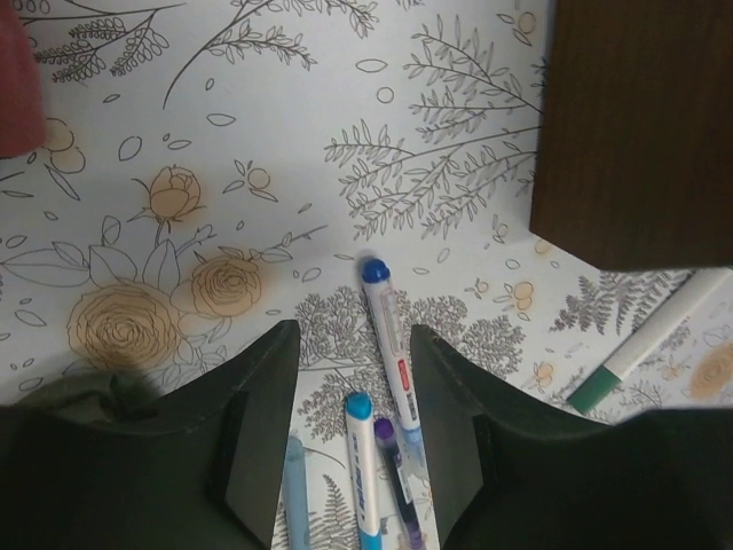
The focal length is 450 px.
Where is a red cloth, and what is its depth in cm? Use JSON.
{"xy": [21, 109], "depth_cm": 11.9}
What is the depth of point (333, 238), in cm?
18.0
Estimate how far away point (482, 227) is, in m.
0.200
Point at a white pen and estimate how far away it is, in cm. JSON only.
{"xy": [375, 272], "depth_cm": 18.2}
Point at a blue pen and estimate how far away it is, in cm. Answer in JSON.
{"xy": [293, 487], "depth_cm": 22.5}
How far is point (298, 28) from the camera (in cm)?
14.6
